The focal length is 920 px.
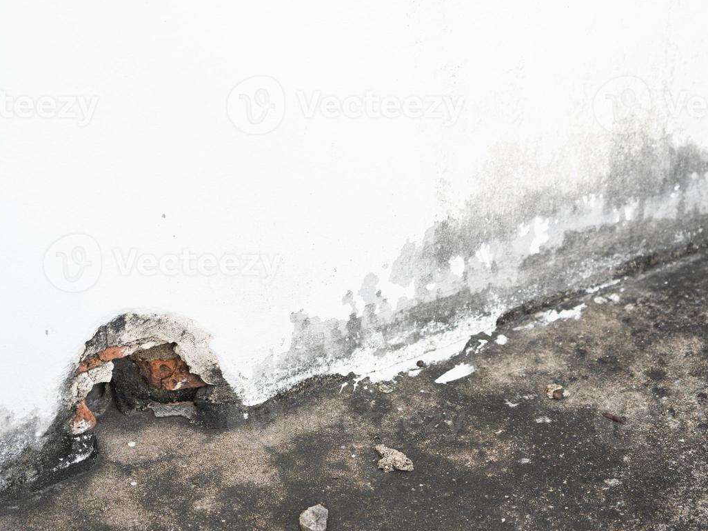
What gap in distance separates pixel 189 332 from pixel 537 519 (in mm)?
1569

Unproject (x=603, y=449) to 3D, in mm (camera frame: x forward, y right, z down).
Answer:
(3838, 1026, 758)

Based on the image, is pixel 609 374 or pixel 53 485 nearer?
pixel 53 485

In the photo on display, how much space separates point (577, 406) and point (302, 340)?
1.24 metres

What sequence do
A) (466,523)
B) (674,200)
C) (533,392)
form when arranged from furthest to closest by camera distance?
(674,200) > (533,392) > (466,523)

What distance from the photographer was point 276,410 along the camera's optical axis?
4.06 metres

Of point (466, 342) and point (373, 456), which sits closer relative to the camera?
point (373, 456)

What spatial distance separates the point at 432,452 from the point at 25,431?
65.0 inches

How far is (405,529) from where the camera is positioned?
3.43 meters

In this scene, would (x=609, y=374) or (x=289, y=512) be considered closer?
(x=289, y=512)

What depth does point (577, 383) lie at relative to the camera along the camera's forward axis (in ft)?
13.9

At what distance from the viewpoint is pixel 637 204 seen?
4.89 metres

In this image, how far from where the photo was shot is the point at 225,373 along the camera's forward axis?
3941mm

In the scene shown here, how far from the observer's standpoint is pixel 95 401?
3932 mm

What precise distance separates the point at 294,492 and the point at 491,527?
77 centimetres

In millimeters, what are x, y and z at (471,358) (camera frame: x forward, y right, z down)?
(4412, 560, 446)

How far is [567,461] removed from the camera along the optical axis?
377 centimetres

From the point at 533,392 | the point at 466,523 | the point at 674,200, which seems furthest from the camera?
the point at 674,200

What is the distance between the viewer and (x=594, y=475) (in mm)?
3692

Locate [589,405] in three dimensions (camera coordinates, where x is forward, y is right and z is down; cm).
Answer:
(411, 104, 62)

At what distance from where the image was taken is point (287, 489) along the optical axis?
3.63 m

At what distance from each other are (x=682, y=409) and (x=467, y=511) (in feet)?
3.86

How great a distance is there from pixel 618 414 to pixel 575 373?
1.08 ft
